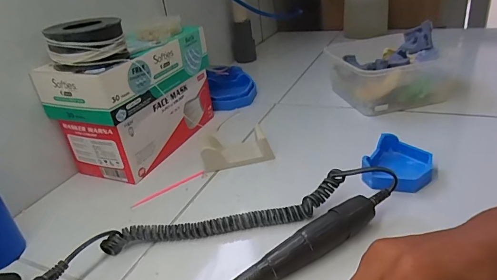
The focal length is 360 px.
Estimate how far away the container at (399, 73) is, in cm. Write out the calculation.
Endpoints: (333, 91), (468, 57)
Actual size ≈ 22.3 cm
Size in the image = √((468 − 333)² + (91 − 57)²) = 139 px
Depth = focal length × actual size ÷ size in the image = 360 × 22.3 ÷ 139 = 57.8 cm
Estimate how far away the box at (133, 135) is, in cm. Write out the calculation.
Endpoints: (73, 158), (213, 111)
Actual size ≈ 21.3 cm
Size in the image = √((213 − 73)² + (158 − 111)²) = 148 px
Depth = focal length × actual size ÷ size in the image = 360 × 21.3 ÷ 148 = 51.8 cm
